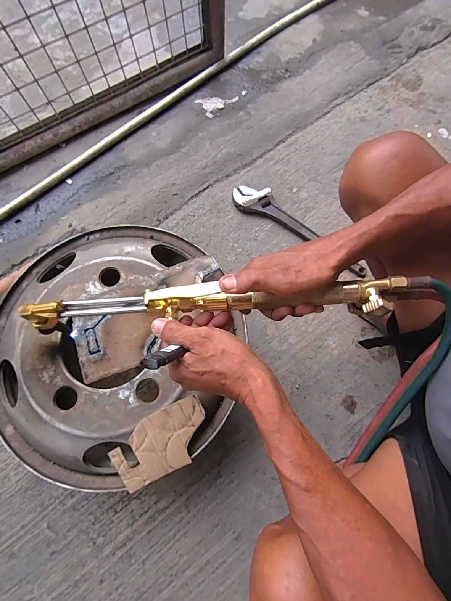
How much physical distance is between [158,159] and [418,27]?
992mm

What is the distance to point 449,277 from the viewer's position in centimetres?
39.7

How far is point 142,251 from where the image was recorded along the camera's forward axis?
50.4 cm

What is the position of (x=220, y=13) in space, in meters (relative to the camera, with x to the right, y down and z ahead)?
(-0.014, -0.768, 0.774)

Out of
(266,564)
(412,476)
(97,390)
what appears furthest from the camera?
(97,390)

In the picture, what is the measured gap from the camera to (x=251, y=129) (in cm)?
81.1

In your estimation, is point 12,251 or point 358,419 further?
point 12,251

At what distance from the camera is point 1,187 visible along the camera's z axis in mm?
765

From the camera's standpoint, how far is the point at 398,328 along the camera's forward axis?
0.471 meters

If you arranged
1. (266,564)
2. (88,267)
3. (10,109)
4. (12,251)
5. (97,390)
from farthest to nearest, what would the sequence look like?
(10,109) → (12,251) → (88,267) → (97,390) → (266,564)

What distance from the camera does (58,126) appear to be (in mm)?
764

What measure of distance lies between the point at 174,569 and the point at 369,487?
1.441 feet

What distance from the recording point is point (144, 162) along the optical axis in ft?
2.580

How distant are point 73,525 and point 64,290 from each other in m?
0.462

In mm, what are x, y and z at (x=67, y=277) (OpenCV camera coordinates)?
(-264, -39, 485)

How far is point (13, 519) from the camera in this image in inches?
22.26

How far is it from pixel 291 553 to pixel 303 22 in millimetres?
1364

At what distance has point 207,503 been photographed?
0.573 metres

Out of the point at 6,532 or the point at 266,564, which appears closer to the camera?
the point at 266,564

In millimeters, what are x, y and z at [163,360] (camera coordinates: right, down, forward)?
(-58, 57, 271)

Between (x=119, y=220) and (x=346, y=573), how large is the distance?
739mm

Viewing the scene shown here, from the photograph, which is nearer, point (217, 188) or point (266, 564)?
point (266, 564)

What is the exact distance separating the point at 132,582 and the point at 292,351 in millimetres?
537
